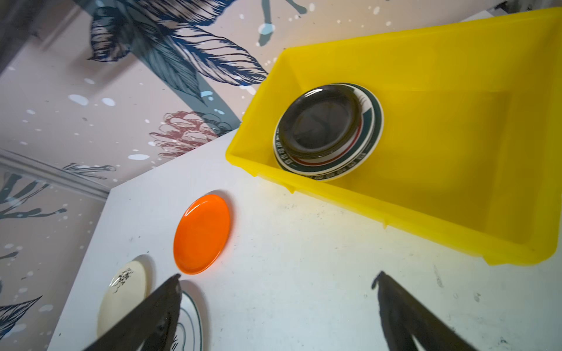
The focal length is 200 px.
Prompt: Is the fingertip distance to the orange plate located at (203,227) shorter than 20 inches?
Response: Yes.

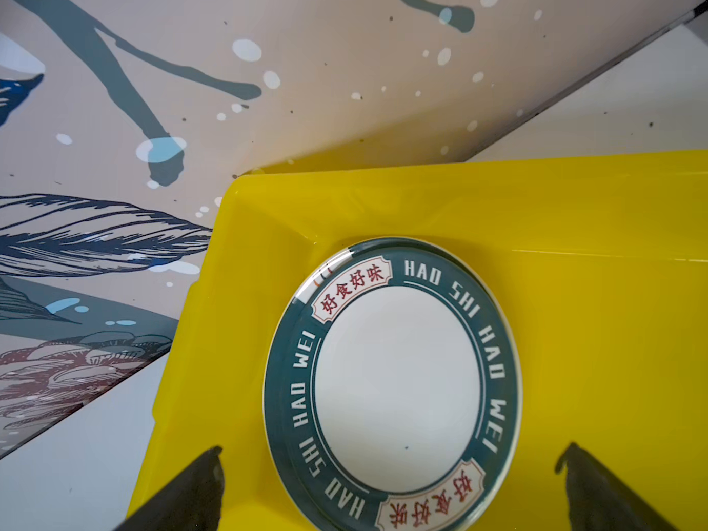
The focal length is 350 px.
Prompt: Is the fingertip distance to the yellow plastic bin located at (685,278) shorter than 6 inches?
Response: No.

